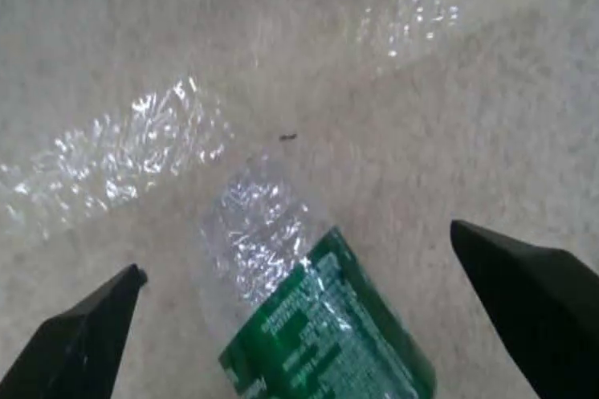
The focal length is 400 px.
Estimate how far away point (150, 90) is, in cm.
21.5
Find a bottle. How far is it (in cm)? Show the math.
Pixel: (334, 381)
Opposite edges: (238, 392), (382, 302)
Size in pixels = √((382 − 238)² + (392 − 302)²) = 170 px
True size ≈ 5.2 cm
Distance = focal length × true size ÷ size in pixels = 400 × 5.2 ÷ 170 = 12.2 cm
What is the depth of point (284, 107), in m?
0.212
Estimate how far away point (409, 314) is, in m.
0.182
